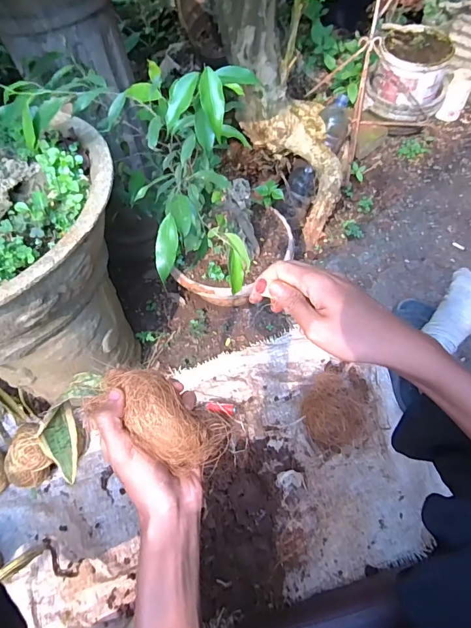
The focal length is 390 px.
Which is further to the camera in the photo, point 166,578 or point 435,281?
point 435,281

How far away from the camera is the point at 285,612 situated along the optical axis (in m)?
0.569

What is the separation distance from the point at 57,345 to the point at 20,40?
441mm

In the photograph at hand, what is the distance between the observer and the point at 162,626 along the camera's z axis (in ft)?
0.986

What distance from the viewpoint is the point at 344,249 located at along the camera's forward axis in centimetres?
95.9

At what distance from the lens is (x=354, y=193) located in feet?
3.630

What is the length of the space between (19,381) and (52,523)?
0.248m

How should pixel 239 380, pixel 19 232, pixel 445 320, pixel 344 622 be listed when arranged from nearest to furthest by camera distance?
pixel 19 232
pixel 344 622
pixel 445 320
pixel 239 380

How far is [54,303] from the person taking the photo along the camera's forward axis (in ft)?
1.448

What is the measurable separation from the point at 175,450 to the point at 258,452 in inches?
16.91

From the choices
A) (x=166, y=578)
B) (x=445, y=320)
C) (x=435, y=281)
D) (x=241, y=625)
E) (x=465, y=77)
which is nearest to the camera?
(x=166, y=578)

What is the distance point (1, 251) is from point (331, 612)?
0.640 m

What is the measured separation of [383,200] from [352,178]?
0.373 feet

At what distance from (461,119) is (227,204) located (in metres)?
0.899

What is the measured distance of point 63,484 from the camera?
27.27 inches

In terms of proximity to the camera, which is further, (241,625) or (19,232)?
(241,625)

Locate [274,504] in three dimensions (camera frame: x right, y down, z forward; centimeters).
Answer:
(6.5, 31.7, 65.0)

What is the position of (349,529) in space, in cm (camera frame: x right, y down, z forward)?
(18.6, 34.9, 63.3)

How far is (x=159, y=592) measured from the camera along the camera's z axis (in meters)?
0.304

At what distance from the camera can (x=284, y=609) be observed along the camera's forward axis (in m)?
0.570

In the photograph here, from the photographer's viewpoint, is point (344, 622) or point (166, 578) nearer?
point (166, 578)

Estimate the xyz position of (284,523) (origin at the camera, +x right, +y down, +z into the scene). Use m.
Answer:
(0.080, 0.341, 0.636)

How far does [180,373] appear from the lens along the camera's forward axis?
2.544ft
